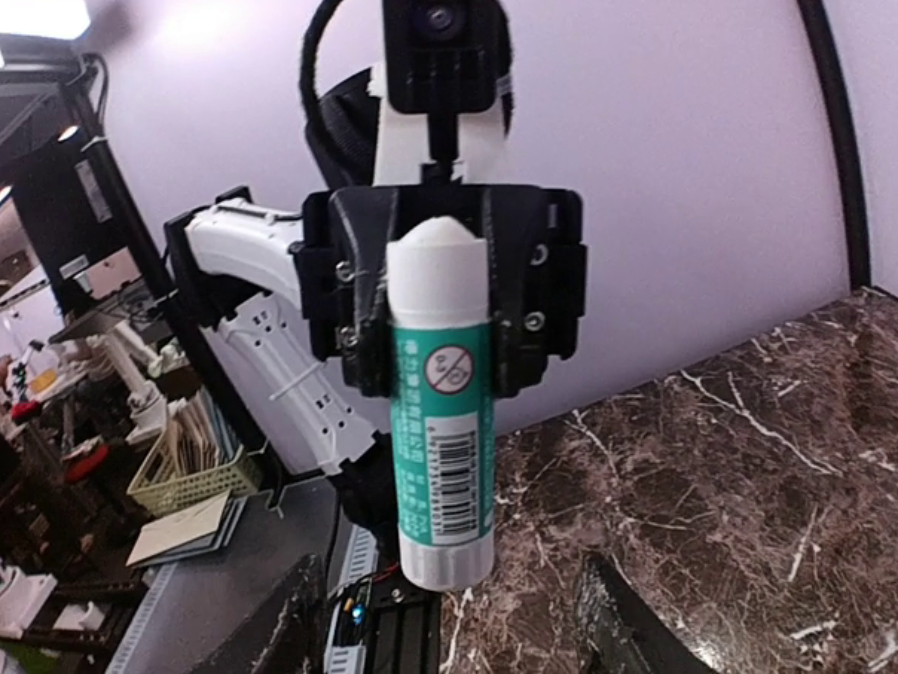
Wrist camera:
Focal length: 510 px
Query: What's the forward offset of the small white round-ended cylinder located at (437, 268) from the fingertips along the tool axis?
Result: 2.7 cm.
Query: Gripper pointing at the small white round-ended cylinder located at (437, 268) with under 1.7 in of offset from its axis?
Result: No.
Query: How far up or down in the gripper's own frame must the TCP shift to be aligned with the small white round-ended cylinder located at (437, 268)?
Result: 5.5 cm up.
